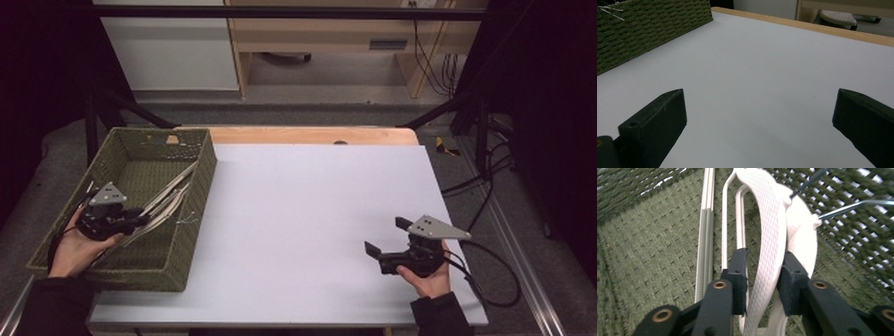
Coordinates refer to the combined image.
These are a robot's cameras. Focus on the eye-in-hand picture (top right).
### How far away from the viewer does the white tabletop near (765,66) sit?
The depth is 12.3 inches.

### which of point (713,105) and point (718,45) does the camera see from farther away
Point (718,45) is the farther one.

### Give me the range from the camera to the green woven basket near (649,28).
Its depth is about 15.1 inches.

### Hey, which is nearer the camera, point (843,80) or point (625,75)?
It's point (843,80).

